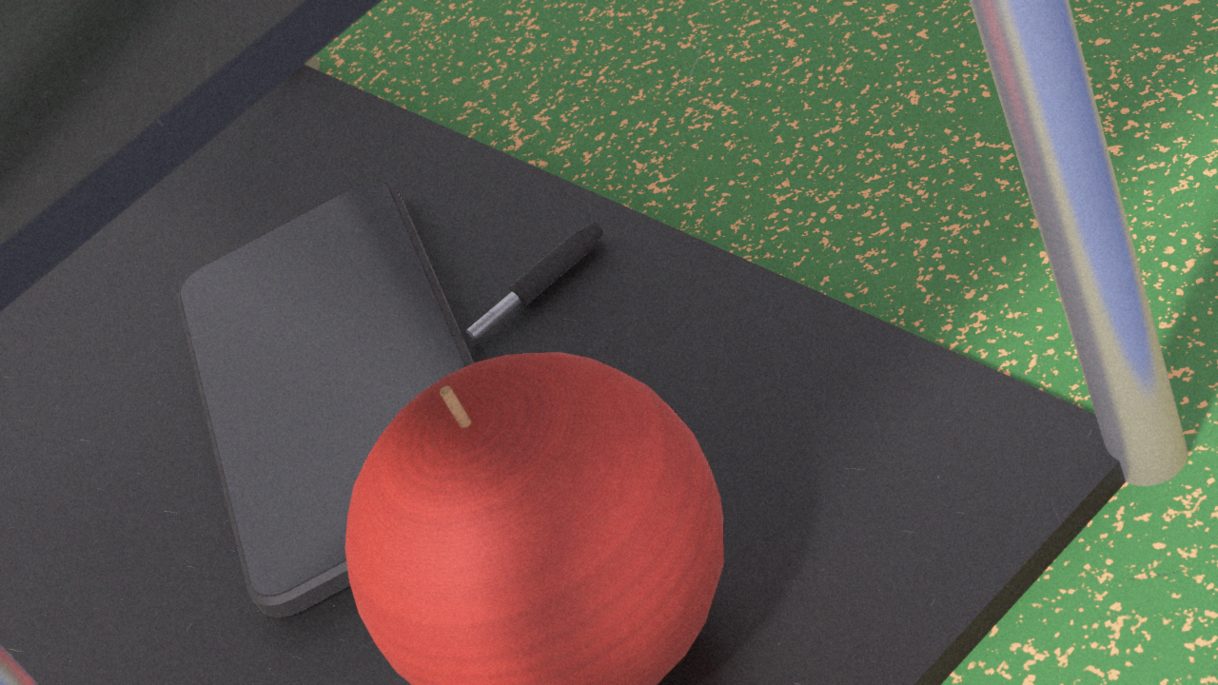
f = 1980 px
In this photo, of the phone at (312,377) and the surface at (363,139), the one closer to the camera is the phone at (312,377).
Looking at the surface at (193,649) and the surface at (603,29), the camera sits closer to the surface at (193,649).
The distance of the plug at (540,277) from the phone at (312,377) is about 6.9 cm.
When the plug at (540,277) and the surface at (956,595) are compared by camera distance, the farther is the plug at (540,277).
From the look of it, the surface at (314,653) is 48.7 cm from the camera.
